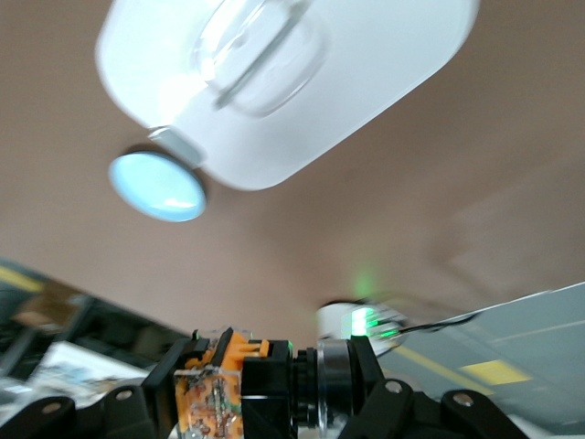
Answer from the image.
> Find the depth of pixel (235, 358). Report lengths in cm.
12.8 centimeters.
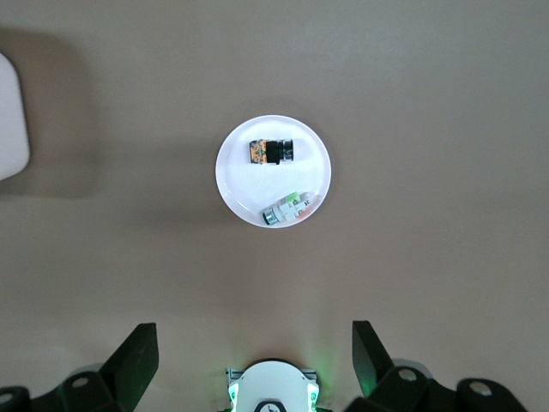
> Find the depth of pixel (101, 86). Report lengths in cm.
50.9 centimeters.
